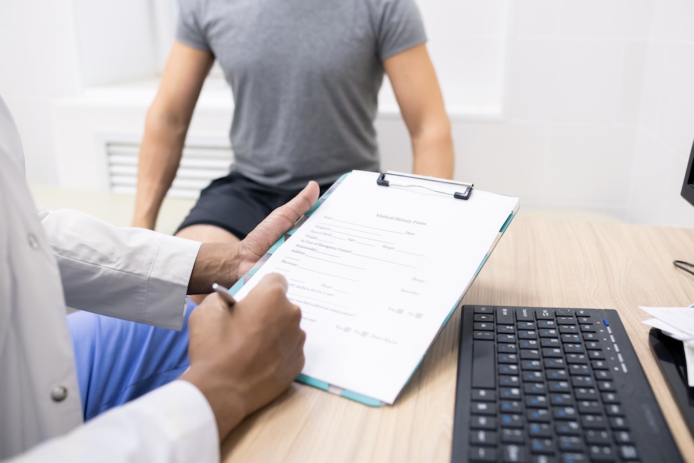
Please estimate how far the keyboard key at pixel (483, 365) lies from the metal clip on clipboard at pixel (430, 179). about 27.6 centimeters
farther from camera: the clipboard at pixel (379, 192) or the keyboard key at pixel (483, 365)? the clipboard
How far off is the white paper form at pixel (383, 277) from whoever took this picture? about 94.5 centimeters
How far is the metal clip on clipboard at pixel (430, 179) from me, looking through this camera? about 105.8 centimeters
Of the two, point (533, 333) and point (112, 290), which one is farther back? point (112, 290)
what depth is point (577, 379) at about 83.2 centimeters
Can you tell how far point (374, 214) is from the camera? about 101.6 centimeters
So how far is the clipboard at pixel (379, 192) from the white paper form at pixel (383, 277)? about 14.2 centimeters
